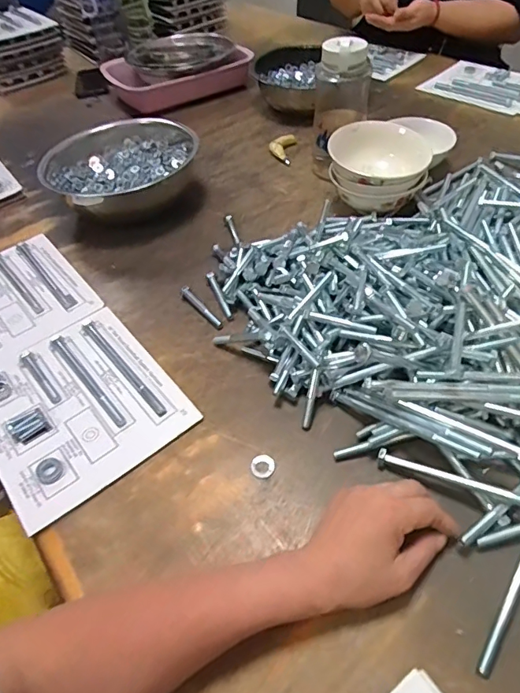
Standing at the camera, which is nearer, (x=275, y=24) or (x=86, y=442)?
(x=86, y=442)

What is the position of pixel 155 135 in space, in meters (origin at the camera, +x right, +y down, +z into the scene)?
(-0.191, -0.388, 0.844)

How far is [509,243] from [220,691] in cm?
56.4

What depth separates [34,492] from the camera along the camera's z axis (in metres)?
0.453

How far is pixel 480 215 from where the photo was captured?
650 mm

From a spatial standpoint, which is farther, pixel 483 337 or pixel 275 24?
pixel 275 24

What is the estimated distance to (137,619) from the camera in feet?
1.033

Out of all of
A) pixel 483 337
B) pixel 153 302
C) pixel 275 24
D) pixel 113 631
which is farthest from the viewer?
pixel 275 24

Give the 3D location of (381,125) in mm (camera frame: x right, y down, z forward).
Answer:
(186, -337, 697)

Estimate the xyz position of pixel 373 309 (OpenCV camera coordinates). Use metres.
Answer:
(0.129, -0.042, 0.524)

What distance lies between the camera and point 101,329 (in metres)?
0.597

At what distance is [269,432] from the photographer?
0.488 m

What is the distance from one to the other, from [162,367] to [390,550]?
1.031 ft

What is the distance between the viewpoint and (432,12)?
1.135 metres

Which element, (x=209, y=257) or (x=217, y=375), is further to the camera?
(x=209, y=257)

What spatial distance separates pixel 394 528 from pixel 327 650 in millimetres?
108

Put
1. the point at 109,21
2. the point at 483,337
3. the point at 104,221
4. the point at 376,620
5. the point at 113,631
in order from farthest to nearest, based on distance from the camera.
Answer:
the point at 109,21 → the point at 104,221 → the point at 483,337 → the point at 376,620 → the point at 113,631

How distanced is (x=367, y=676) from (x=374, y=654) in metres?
0.015

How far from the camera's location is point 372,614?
14.92 inches

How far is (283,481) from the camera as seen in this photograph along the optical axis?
0.453m

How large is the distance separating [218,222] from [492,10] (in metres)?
0.981

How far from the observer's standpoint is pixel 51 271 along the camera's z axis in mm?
689

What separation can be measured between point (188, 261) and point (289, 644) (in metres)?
0.491
